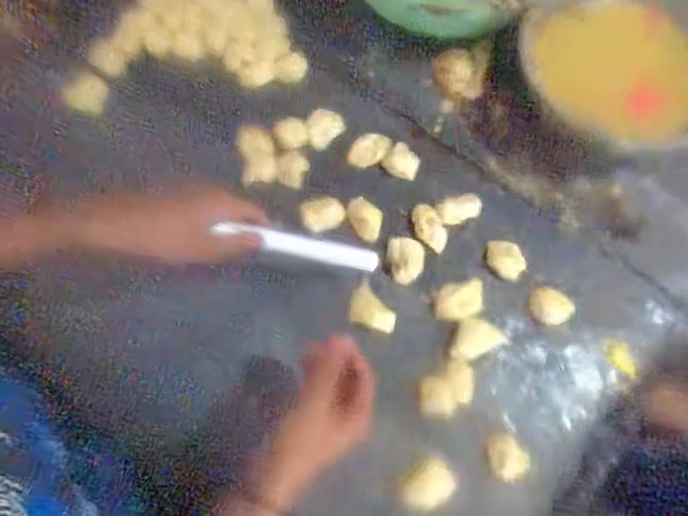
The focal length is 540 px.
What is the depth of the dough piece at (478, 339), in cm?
60.3
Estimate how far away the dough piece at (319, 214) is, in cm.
67.7
